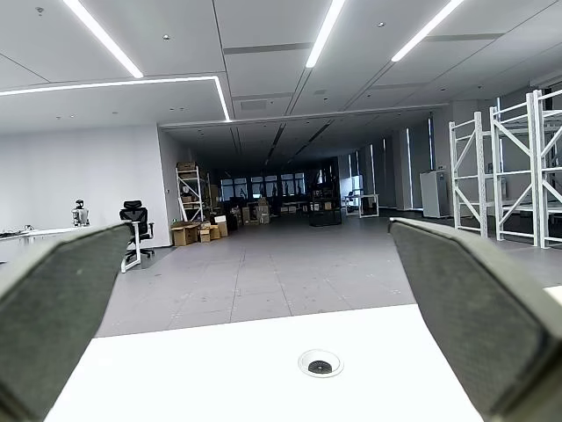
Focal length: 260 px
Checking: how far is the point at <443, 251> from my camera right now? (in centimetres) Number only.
6.5
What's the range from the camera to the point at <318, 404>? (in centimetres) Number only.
30.8
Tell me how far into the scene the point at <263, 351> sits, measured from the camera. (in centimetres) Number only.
41.8
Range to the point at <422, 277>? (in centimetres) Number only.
7.4
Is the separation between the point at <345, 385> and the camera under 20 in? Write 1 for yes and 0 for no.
1
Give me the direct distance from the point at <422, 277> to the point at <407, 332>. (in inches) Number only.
16.7
